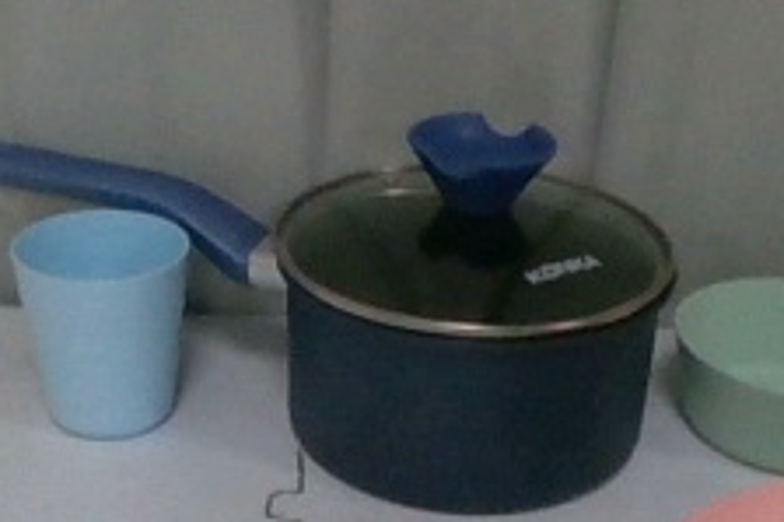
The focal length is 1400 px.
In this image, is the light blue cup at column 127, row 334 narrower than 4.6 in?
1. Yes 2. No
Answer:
1. Yes
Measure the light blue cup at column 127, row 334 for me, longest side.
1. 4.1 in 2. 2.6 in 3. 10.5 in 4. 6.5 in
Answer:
1. 4.1 in
